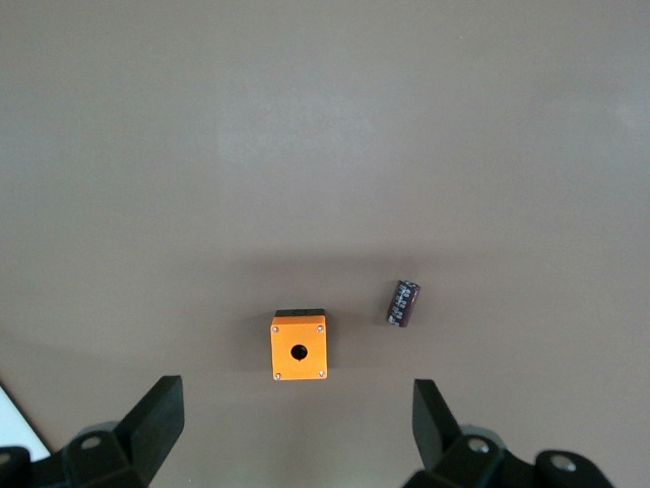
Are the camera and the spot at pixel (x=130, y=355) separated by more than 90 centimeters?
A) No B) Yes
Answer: A)
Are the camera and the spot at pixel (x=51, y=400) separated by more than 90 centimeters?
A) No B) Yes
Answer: A)
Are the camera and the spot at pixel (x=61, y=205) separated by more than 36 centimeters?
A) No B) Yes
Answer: B)
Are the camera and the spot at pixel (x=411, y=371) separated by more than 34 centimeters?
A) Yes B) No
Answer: A)
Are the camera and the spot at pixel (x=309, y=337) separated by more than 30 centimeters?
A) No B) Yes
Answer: B)
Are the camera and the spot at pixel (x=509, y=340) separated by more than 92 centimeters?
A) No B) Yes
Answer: A)
